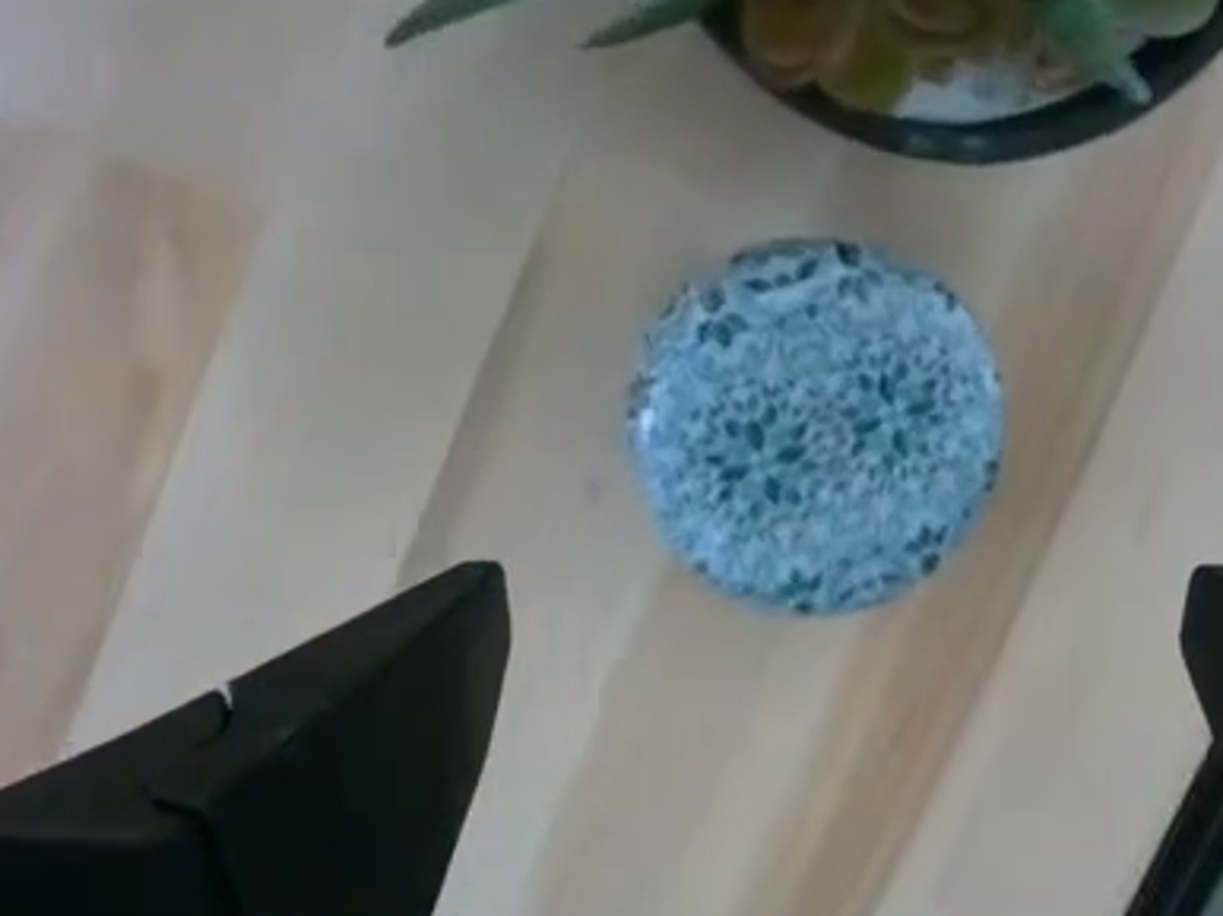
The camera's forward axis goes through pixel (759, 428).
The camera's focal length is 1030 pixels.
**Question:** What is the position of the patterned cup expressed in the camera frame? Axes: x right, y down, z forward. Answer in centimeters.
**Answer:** (0.9, -0.2, 16.2)

